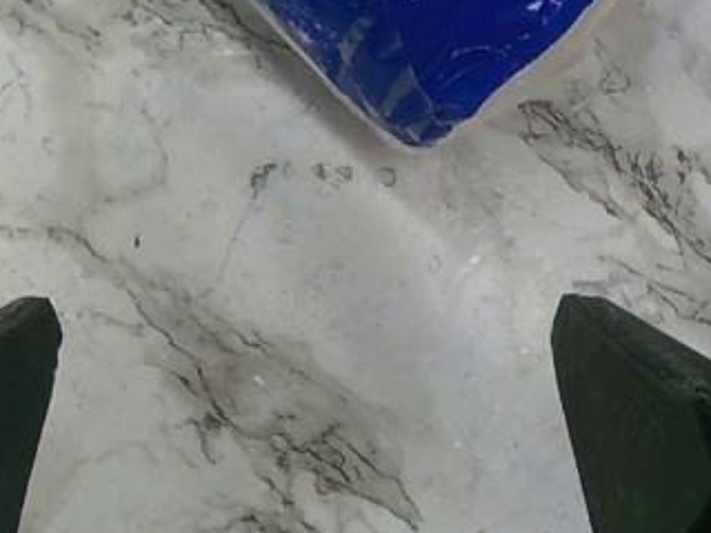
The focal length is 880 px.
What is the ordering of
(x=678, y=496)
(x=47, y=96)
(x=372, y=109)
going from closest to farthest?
(x=678, y=496)
(x=372, y=109)
(x=47, y=96)

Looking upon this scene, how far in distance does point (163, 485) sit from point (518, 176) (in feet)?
0.446

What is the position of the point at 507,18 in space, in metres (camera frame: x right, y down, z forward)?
(0.028, -0.045, 0.156)

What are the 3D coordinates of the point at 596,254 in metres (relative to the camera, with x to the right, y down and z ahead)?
(0.070, -0.004, 0.256)

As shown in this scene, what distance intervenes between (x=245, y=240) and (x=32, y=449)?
12.3 cm

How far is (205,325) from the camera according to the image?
0.253 meters

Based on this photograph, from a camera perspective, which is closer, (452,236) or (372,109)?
(372,109)

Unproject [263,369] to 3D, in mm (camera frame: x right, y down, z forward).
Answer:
(-27, 29, 255)

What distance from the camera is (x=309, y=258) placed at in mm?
253

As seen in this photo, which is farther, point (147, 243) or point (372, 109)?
point (147, 243)

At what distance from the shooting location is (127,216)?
25.0 cm

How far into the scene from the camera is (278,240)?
0.252 meters

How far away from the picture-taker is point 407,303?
10.04 inches

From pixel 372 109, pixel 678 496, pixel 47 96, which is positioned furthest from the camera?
pixel 47 96

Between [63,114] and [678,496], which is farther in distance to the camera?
[63,114]

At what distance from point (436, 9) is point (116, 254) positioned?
0.131m

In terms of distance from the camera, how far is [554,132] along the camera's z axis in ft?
0.831

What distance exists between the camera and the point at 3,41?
0.806 feet

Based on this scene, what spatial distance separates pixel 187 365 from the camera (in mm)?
254

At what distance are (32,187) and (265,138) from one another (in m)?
0.068

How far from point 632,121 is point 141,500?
18.0 cm

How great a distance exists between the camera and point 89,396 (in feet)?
0.831

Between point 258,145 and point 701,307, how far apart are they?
0.137 meters
